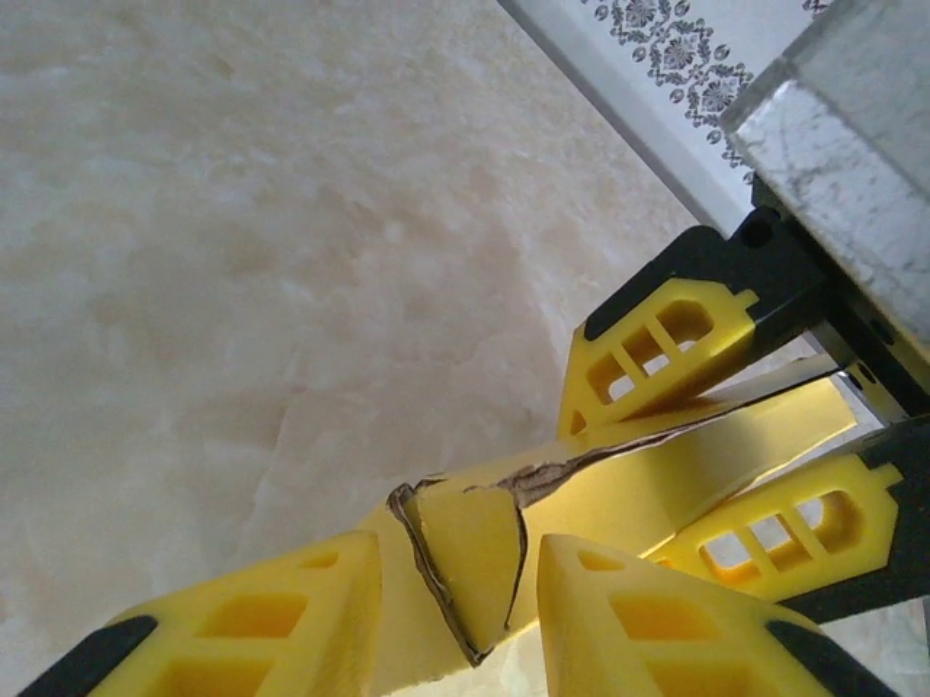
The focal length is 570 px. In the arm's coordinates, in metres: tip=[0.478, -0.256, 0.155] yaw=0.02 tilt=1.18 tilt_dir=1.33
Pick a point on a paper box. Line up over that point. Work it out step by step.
Paper box: pixel (647, 501)
Going straight down, the gripper lands at: (460, 561)
Error right in the image ~ 0.046 m
Error up in the image ~ 0.020 m
Image right, in the arm's axes = (cos(yaw), sin(yaw)) = (cos(0.02), sin(0.02)) = (1.000, 0.020)
Image up, in the arm's axes = (-sin(yaw), cos(yaw)) = (-0.020, 1.000)
Move = error right * image right + error up * image up = 0.046 * (1.000, 0.020) + 0.020 * (-0.020, 1.000) = (0.046, 0.021) m
Target = tip + move = (0.478, -0.256) + (0.046, 0.021) = (0.524, -0.235) m
Length of the move = sqrt(0.046**2 + 0.021**2) = 0.051 m
Lined up to begin with (within 0.02 m)? 0.051 >= 0.02, so no
